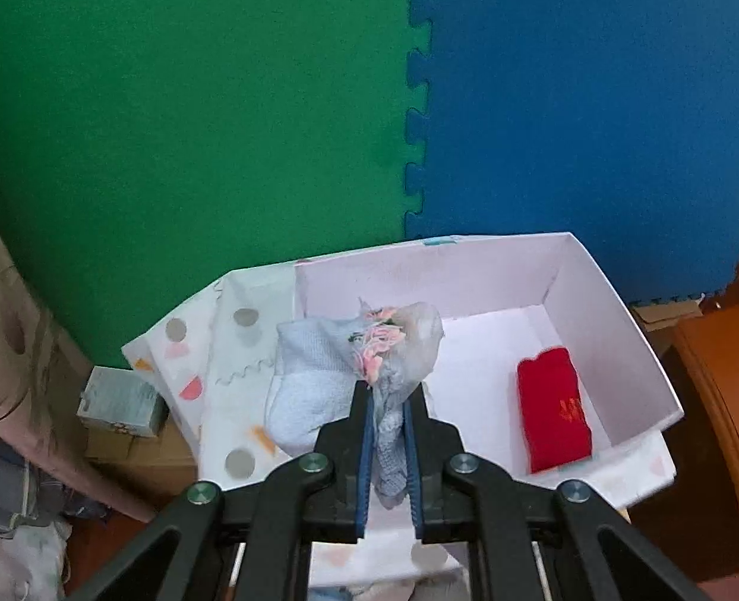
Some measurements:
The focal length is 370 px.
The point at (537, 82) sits 35.1 cm from the camera.
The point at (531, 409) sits 29.8 cm from the camera.
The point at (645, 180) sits 45.5 cm from the camera.
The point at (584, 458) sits 24.7 cm from the camera.
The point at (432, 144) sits 41.3 cm from the camera.
